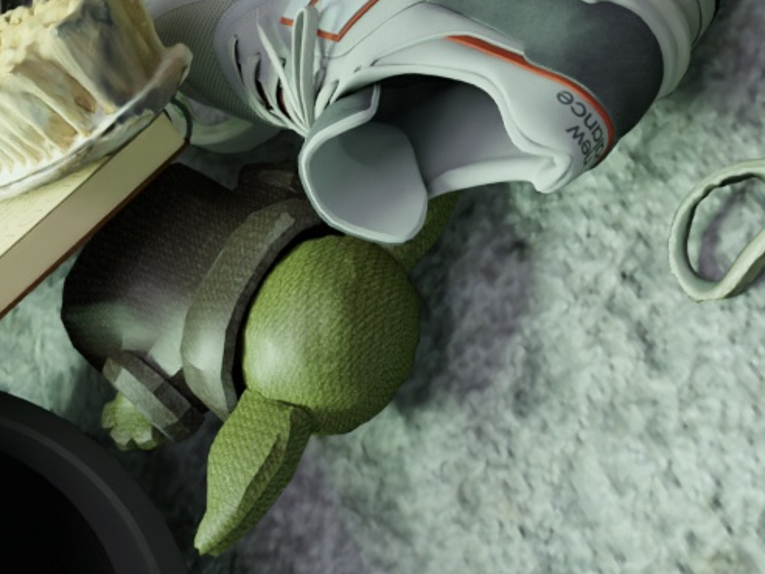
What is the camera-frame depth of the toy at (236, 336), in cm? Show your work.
Edges: (61, 319), (421, 319)
Real span parallel to the image plane ≈ 14.2 cm
Apparent span = 421 - 61 = 360 px
Focal length ≈ 1430 px
Depth = focal length * real span / apparent span = 1430 * 14.2 / 360 = 56.4 cm
